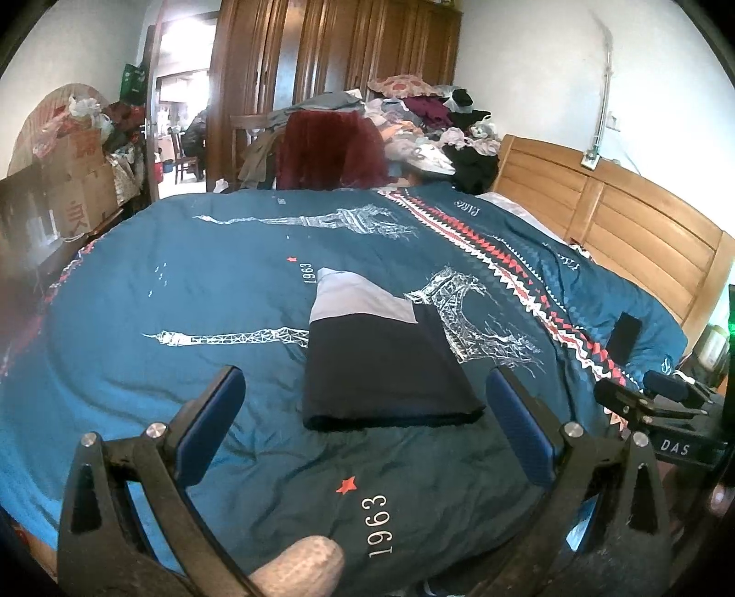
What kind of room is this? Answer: It is a bedroom with a lot of clothes piled up in it.
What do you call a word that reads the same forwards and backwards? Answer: A palindrome.
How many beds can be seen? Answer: One bed.
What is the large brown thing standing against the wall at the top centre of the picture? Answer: It is a wooden wardrobe.
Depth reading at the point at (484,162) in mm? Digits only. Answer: 1399
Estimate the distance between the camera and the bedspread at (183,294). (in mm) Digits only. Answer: 522
